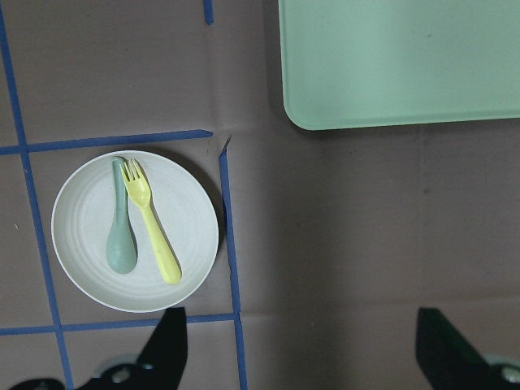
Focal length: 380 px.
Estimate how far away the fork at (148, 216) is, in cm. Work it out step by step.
Physical size ≈ 16.0 cm
Edge pixels: (128, 162), (173, 283)
Size in the image = √((173 − 128)² + (283 − 162)²) = 129 px
Depth = focal length × physical size / size in the image = 380 × 16.0 / 129 = 47.1 cm
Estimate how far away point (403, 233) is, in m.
0.47
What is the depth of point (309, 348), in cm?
49.8
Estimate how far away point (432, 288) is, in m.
0.48
